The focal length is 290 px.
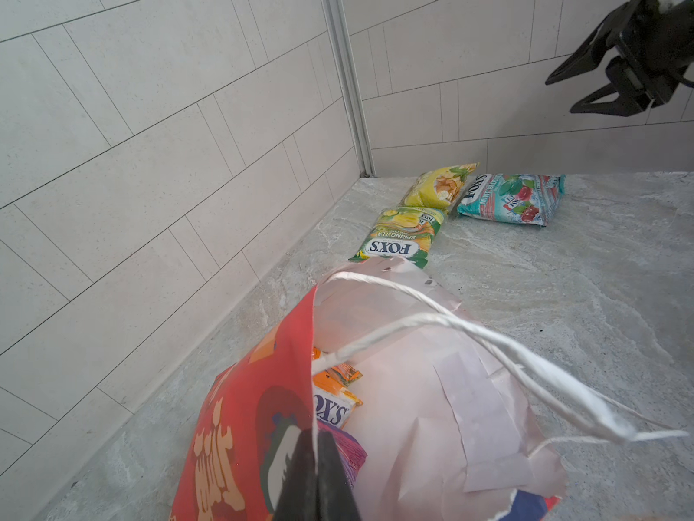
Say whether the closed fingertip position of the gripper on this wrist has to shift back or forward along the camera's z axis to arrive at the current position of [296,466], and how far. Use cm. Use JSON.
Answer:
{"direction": "back", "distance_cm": 2.3}

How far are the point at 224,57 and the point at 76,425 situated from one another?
2.067 feet

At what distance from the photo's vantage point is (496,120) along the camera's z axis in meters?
0.706

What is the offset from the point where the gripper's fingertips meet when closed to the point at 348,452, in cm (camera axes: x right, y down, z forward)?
(1.2, 3.4, 5.1)

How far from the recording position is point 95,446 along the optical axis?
1.372ft

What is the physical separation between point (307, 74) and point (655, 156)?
692 millimetres

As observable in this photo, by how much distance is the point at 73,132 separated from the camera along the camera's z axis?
0.360 meters

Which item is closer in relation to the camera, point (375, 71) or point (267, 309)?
point (267, 309)

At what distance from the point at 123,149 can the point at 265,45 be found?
0.343 meters

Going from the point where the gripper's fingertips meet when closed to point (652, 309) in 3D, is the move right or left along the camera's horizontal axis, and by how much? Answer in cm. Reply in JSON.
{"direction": "right", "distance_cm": 35.9}

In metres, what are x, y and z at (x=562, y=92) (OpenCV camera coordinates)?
(0.404, -0.295, 0.626)

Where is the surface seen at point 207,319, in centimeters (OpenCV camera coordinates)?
(-28.8, 11.4, 55.7)

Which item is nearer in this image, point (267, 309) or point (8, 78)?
point (8, 78)

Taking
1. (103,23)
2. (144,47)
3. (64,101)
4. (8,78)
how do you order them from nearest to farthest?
(8,78) → (64,101) → (103,23) → (144,47)

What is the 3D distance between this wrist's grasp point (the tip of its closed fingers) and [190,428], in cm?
41.8

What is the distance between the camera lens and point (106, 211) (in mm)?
401

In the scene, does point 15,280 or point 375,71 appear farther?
point 375,71

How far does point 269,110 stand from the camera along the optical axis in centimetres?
61.1

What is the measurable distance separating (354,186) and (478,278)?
45.7 cm

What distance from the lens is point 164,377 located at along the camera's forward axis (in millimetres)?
500

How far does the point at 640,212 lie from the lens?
49.3cm

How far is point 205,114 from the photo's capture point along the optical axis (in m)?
0.504

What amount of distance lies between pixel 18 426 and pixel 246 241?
44.3 centimetres

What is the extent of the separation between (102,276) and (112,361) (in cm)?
13.7

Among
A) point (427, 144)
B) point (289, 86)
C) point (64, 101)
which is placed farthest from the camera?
point (427, 144)

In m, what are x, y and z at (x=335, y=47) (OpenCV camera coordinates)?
(-0.036, -0.486, 0.741)

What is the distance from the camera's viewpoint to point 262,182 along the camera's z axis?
0.622 meters
